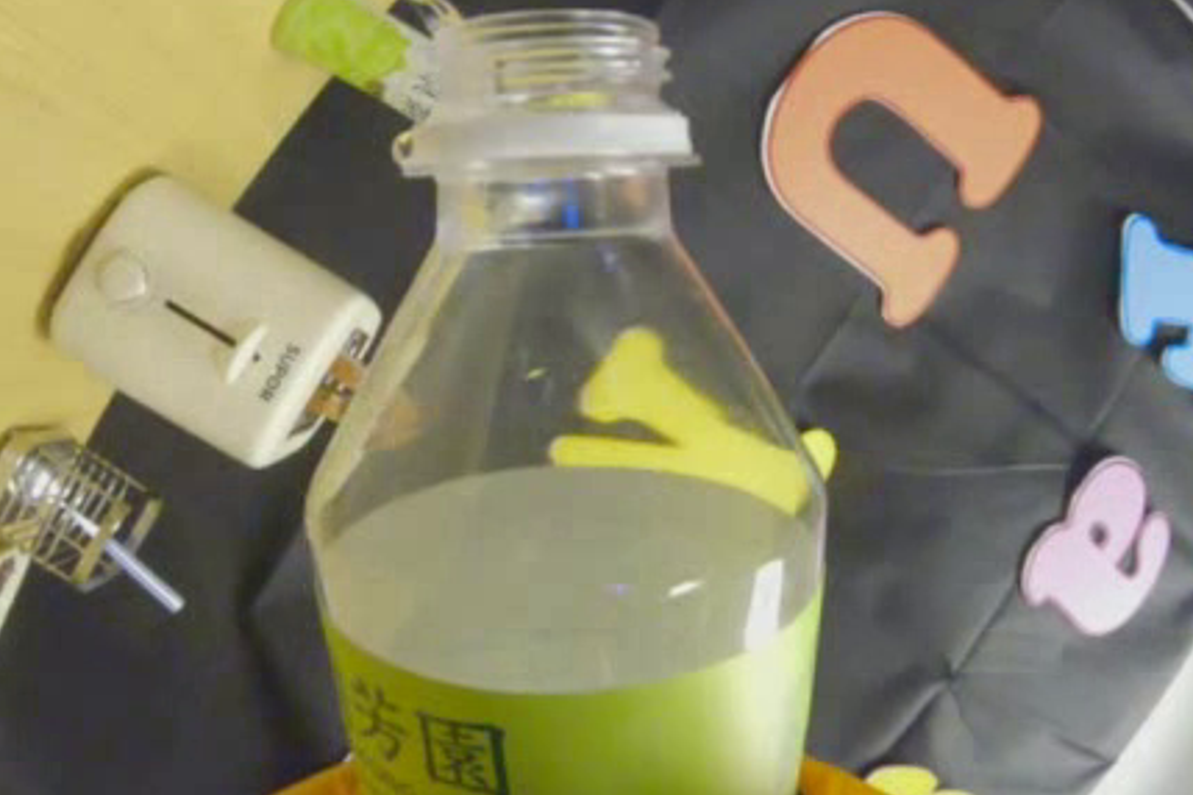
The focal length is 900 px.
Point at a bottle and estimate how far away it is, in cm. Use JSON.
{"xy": [565, 485], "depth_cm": 9.3}
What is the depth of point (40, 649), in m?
0.75
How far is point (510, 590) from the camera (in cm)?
9.0
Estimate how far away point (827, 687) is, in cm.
94.4
